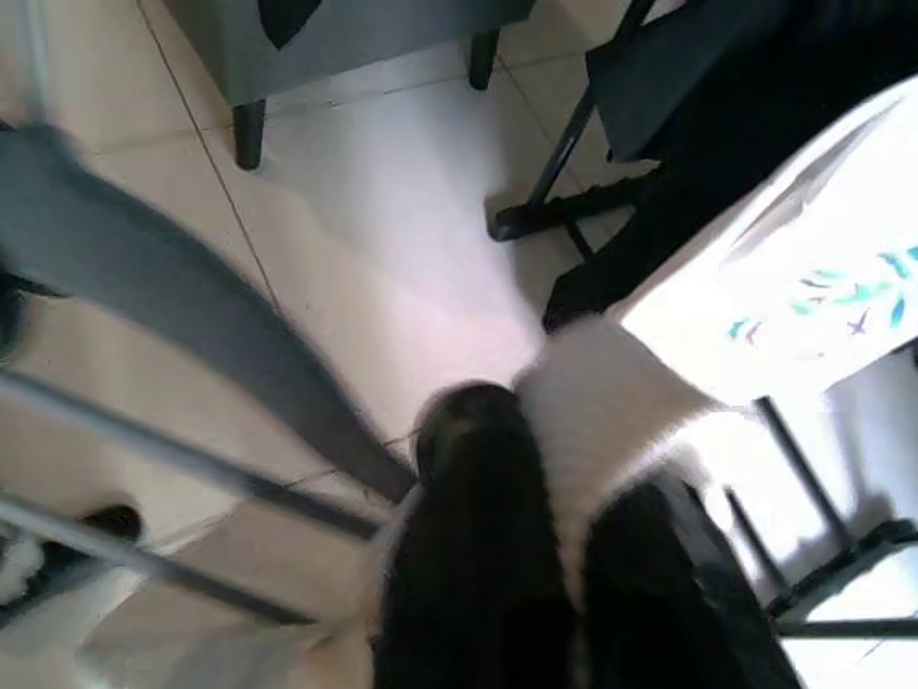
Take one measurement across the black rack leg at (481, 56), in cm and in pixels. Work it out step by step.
Actual size ≈ 8.5 cm
Opposite edges: (475, 89), (487, 33)
Size in pixels = sqrt((487 - 475)^2 + (89 - 33)^2) = 57 px
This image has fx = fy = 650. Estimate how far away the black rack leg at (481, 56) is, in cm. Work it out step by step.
Distance from the camera = focal length * actual size / size in pixels = 650 * 8.5 / 57 = 96.9 cm
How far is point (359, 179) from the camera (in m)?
0.90
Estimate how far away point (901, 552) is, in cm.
97.5
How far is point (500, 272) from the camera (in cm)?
90.0
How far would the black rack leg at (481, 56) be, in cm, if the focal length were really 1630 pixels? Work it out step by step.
Distance from the camera = focal length * actual size / size in pixels = 1630 * 8.5 / 57 = 243.1 cm
